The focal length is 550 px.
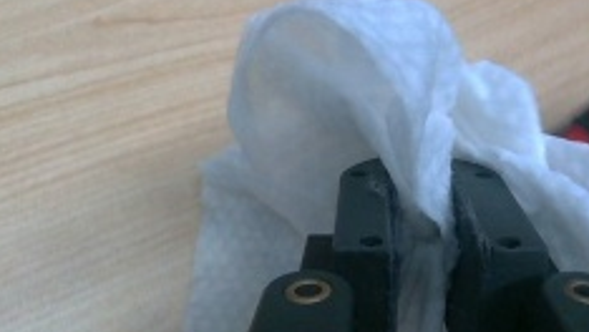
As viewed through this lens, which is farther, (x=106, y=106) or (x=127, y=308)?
(x=106, y=106)

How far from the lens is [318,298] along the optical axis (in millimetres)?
63

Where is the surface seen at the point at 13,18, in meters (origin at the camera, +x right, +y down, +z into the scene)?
(-0.082, -0.043, 0.174)

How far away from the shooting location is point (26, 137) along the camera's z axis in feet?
0.51

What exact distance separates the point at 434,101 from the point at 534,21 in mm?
131

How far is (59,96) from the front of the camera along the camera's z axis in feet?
0.53

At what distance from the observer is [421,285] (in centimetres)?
8.1

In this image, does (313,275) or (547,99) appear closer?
(313,275)

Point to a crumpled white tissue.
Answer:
[361, 64]

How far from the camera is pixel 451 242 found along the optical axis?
7.8 centimetres

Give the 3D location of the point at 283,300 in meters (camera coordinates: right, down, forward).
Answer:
(-0.001, 0.015, 0.063)

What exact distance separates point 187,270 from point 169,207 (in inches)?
0.74

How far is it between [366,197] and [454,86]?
24 mm

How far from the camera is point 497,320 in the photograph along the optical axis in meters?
0.07

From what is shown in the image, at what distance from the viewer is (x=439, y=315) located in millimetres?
80

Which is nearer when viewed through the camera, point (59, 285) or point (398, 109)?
point (398, 109)

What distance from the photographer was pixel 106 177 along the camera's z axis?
0.490 feet

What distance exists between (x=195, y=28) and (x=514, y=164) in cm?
12.2
